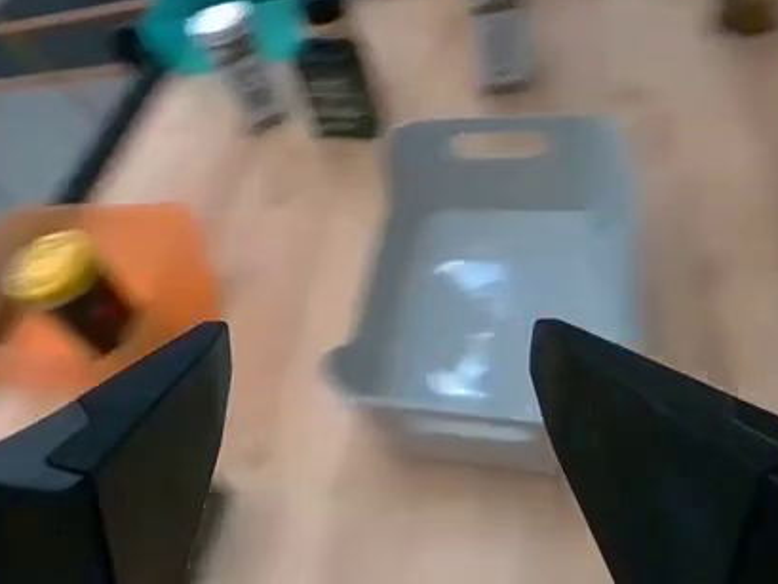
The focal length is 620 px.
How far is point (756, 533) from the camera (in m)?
0.058
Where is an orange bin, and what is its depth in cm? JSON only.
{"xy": [14, 354], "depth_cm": 38.3}
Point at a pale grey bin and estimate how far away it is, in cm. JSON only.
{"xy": [508, 253], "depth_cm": 40.4}
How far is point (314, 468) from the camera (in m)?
0.347
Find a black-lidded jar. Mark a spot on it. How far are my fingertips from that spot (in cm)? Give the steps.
Where the fingertips would meet: pixel (374, 355), depth ~ 11.0 cm
Black-lidded jar: pixel (331, 59), depth ~ 46.3 cm
Forward = object depth - fingertip depth = 46.3 - 11.0 = 35.3 cm
Right of the fingertips ~ 0.1 cm
Down from the fingertips ~ -16.0 cm
Distance = sqrt(forward**2 + right**2 + down**2) = sqrt(35.3**2 + 0.1**2 + (-16.0)**2) = 38.8 cm
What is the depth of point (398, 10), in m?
0.640
